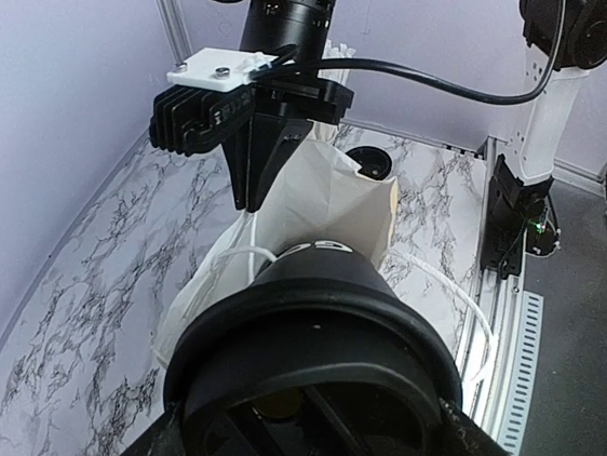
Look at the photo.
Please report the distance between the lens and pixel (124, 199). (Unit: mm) 655 millimeters
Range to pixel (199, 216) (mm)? 614 millimeters
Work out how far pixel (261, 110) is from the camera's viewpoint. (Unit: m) 0.216 meters
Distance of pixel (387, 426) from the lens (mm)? 80 millimeters
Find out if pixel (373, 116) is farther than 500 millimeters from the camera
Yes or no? yes
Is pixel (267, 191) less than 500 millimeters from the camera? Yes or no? yes
